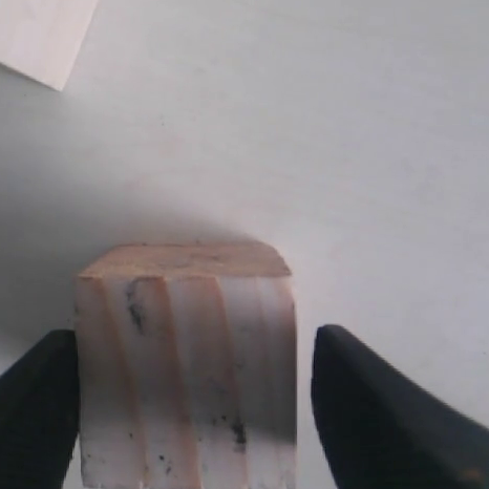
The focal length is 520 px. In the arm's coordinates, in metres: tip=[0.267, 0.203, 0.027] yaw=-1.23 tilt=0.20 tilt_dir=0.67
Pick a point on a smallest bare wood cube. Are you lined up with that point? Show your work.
Smallest bare wood cube: pixel (186, 326)
Going straight down, the gripper lands at: (197, 366)
Gap right in the picture ≈ -0.004 m
Gap up in the picture ≈ 0.011 m
Picture right, in the arm's axes = (cos(yaw), sin(yaw)) = (cos(-1.23), sin(-1.23)) = (0.334, -0.942)
Picture up, in the arm's axes = (-sin(yaw), cos(yaw)) = (0.942, 0.334)
Move = gap right × picture right + gap up × picture up = -0.004 × (0.334, -0.942) + 0.011 × (0.942, 0.334) = (0.009, 0.007) m
Target = tip + move = (0.267, 0.203) + (0.009, 0.007) = (0.276, 0.210) m
Length of the move = √(0.009² + 0.007²) = 0.011 m
Lined up (within 0.02 m)? 0.011 < 0.02, so yes
